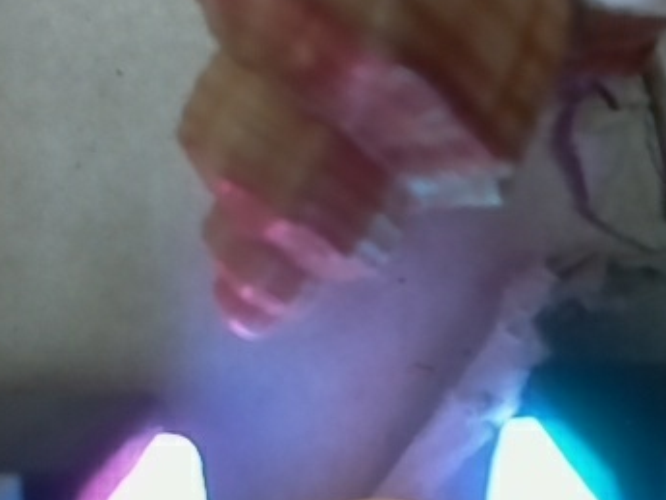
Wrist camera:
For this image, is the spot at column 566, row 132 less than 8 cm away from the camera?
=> yes
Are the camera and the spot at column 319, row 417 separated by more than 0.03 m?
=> yes
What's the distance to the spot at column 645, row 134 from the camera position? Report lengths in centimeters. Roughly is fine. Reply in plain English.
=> The range from the camera to the spot at column 645, row 134 is 6 cm.
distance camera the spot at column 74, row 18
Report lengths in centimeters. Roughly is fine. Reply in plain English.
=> Along the camera's viewing axis, the spot at column 74, row 18 is 6 cm out.
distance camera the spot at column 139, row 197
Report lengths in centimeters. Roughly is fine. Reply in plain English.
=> The estimated depth of the spot at column 139, row 197 from the camera is 6 cm.
